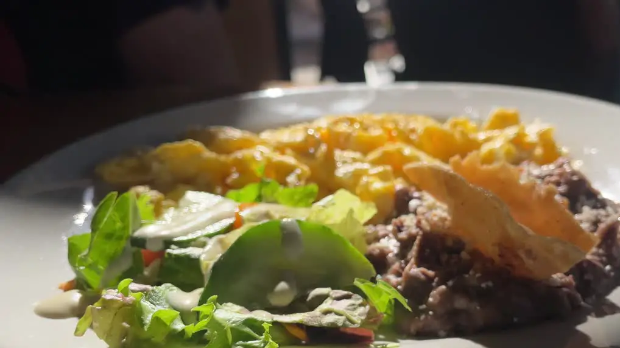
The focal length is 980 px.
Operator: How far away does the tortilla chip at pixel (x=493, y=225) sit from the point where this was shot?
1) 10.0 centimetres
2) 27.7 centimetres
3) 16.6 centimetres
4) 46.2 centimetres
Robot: 2) 27.7 centimetres
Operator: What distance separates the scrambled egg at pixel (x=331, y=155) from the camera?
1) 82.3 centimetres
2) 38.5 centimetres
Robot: 2) 38.5 centimetres
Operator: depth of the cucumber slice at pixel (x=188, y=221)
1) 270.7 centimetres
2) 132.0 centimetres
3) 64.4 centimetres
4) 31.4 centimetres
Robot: 4) 31.4 centimetres
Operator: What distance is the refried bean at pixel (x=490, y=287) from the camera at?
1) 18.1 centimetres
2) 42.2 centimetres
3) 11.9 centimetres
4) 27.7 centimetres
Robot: 4) 27.7 centimetres
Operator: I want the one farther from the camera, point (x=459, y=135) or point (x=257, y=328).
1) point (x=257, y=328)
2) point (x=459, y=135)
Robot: 2) point (x=459, y=135)
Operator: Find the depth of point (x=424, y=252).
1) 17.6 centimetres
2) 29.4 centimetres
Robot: 2) 29.4 centimetres
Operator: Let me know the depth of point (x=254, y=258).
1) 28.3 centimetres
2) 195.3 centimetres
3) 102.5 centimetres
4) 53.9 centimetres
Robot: 1) 28.3 centimetres
